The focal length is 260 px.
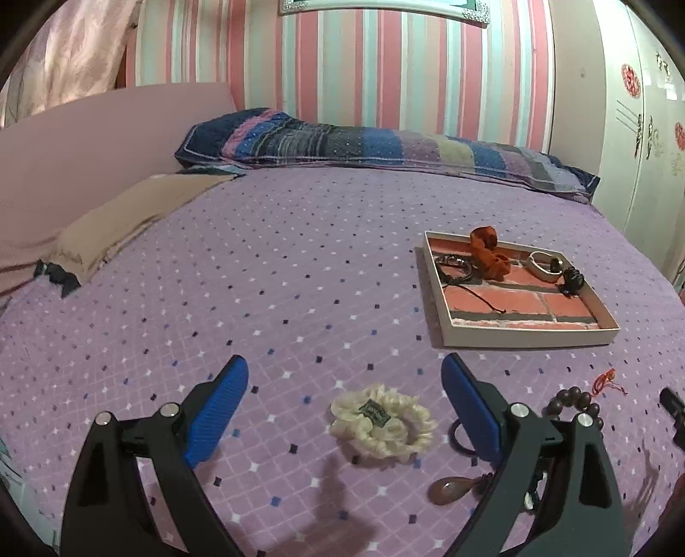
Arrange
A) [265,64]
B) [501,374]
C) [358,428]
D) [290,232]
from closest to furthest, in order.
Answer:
[358,428]
[501,374]
[290,232]
[265,64]

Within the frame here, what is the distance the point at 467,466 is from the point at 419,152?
1090 millimetres

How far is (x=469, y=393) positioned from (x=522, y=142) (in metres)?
1.969

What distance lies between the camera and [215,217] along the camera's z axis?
598 millimetres

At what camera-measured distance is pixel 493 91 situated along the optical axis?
116.2 cm

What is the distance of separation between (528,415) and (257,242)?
50.1 cm

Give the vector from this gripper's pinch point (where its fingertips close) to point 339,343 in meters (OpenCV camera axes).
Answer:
(-0.004, 0.034, 0.157)

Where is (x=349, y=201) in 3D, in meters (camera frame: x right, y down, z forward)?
(0.017, -0.208, 0.669)

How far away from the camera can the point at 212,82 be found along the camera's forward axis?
1199 millimetres

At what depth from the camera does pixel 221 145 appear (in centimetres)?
108.9

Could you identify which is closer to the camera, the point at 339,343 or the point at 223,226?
the point at 339,343

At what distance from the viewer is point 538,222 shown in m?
0.619

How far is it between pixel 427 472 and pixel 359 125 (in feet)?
5.759

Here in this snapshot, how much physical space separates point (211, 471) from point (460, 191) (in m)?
0.945

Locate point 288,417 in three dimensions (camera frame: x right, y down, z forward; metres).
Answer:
(-0.049, 0.122, 0.210)

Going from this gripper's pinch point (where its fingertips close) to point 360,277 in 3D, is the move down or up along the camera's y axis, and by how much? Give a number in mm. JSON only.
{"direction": "up", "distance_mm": 40}

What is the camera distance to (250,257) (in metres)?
0.442

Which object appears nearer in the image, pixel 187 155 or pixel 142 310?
pixel 142 310

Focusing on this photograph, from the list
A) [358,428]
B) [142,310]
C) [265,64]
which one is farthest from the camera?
[265,64]

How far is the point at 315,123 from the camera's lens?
150.8cm

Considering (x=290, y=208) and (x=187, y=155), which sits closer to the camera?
(x=290, y=208)

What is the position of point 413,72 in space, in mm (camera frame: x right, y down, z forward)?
(435, -1295, 1214)

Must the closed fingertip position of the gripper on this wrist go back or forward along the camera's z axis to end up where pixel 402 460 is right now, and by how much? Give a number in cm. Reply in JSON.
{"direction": "forward", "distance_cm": 4.6}

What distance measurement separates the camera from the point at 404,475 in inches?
6.60

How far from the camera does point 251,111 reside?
1.319 metres

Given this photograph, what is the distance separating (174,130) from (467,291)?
144.2 centimetres

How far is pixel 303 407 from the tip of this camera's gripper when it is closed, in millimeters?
125
